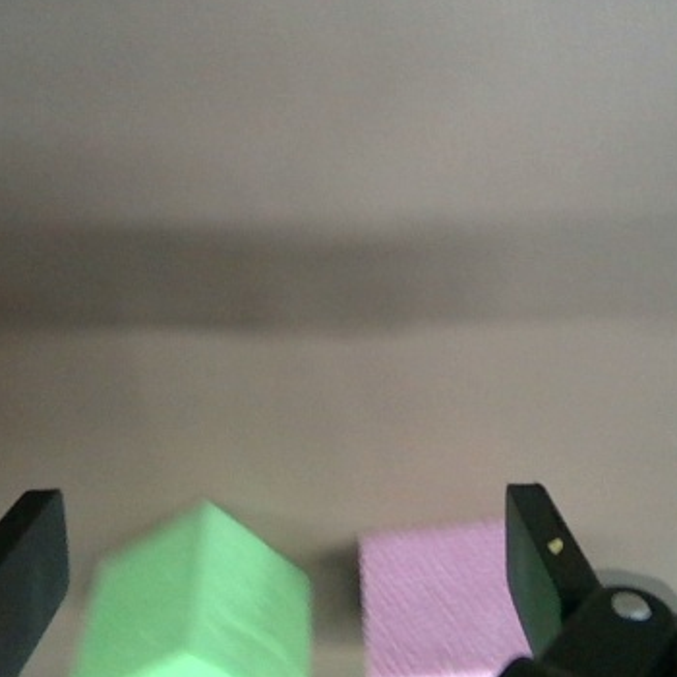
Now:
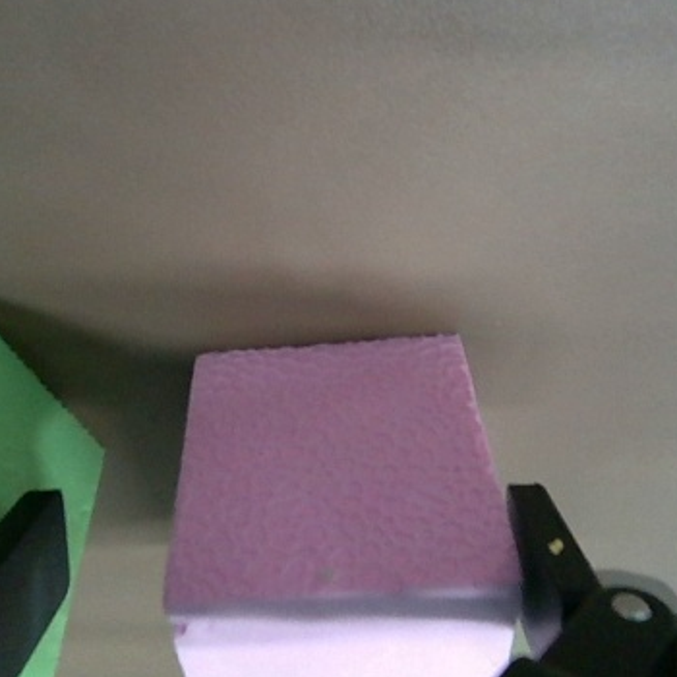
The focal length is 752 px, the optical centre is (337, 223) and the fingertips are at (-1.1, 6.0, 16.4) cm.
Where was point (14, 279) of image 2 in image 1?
[241, 491]
